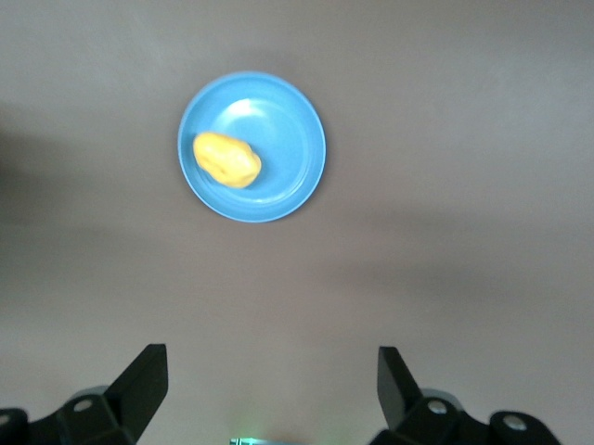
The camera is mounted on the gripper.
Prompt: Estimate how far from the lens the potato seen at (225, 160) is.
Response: Looks like 45.1 centimetres.

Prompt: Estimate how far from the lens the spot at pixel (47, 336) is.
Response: Looks like 58.9 centimetres.

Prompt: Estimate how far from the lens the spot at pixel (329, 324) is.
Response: Looks like 58.4 centimetres.

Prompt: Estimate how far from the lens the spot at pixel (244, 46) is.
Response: Looks like 47.0 centimetres.

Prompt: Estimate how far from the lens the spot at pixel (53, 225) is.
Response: Looks like 53.6 centimetres.

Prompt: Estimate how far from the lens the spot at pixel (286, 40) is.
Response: Looks like 46.8 centimetres.

